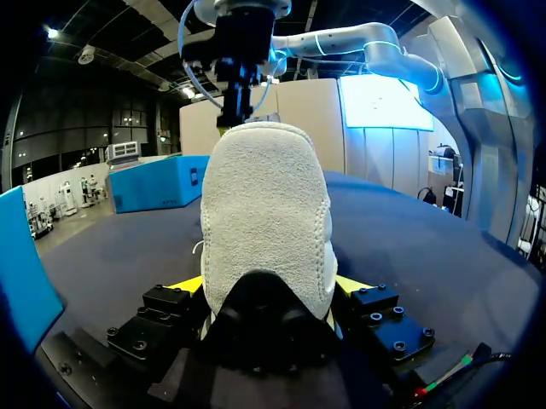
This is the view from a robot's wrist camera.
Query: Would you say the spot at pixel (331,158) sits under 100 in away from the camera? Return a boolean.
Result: True
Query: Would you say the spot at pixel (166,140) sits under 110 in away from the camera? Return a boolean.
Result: False
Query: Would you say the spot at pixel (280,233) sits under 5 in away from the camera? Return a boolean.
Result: True
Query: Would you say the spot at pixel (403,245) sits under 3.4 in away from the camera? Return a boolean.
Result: False
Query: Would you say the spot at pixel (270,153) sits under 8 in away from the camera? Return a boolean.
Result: True
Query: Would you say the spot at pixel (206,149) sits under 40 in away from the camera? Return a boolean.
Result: False
